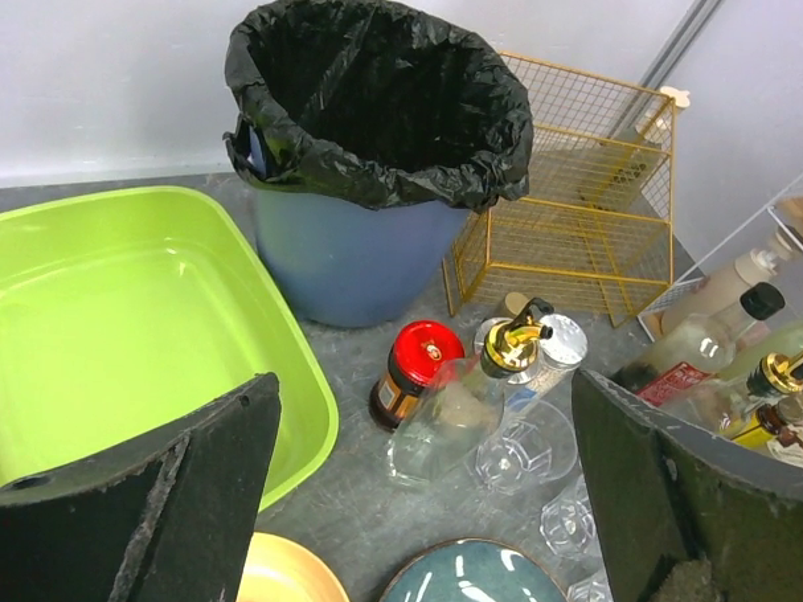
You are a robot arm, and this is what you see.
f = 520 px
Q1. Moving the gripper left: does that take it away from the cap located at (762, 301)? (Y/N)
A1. Y.

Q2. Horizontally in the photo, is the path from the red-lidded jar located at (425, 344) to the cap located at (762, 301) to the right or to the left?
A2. right

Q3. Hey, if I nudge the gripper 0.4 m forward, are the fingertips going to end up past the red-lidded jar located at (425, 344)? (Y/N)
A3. Y.

